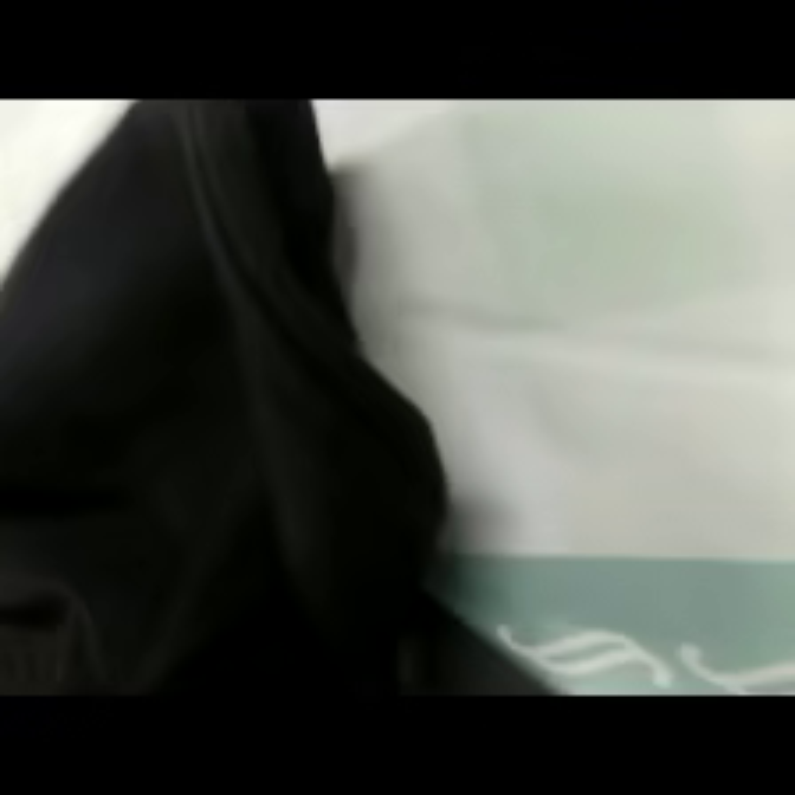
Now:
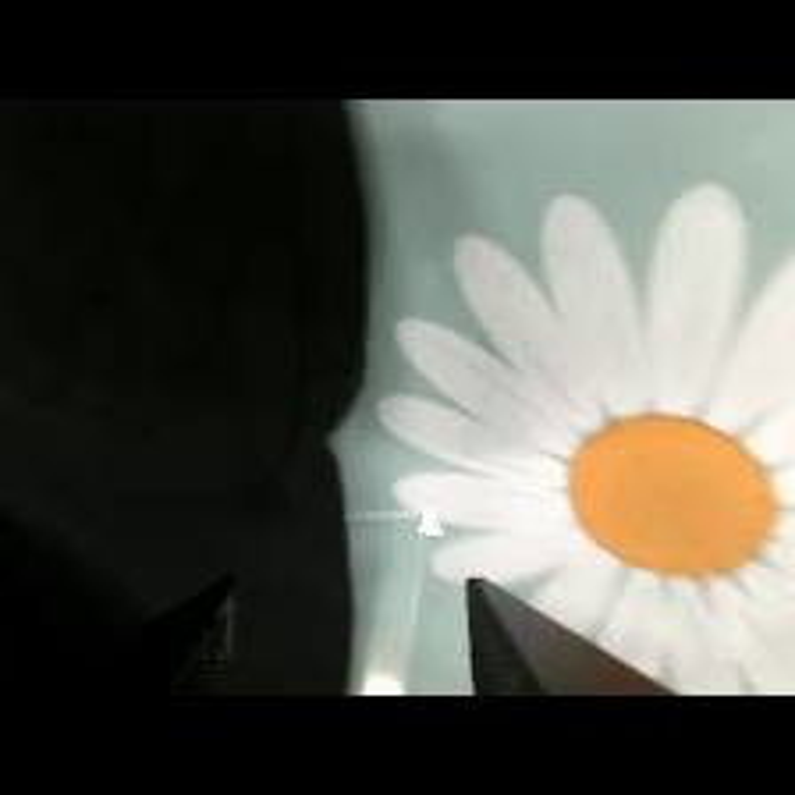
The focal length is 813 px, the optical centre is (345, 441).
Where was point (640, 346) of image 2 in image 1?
out of view
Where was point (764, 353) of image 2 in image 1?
out of view
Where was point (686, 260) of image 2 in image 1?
out of view
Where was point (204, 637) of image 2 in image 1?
on the gripper
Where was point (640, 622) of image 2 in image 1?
out of view
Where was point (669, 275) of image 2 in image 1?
out of view
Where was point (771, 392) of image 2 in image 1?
out of view
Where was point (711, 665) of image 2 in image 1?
out of view
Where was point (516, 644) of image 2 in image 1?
on the gripper
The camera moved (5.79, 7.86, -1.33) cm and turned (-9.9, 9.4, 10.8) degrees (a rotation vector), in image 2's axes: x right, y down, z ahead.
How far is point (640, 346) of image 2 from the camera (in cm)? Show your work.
Match in image 1: out of view, so can't triangulate
Depth ≈ 16.0 cm
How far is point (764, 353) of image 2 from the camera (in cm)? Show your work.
Match in image 1: out of view, so can't triangulate
Depth ≈ 15.1 cm
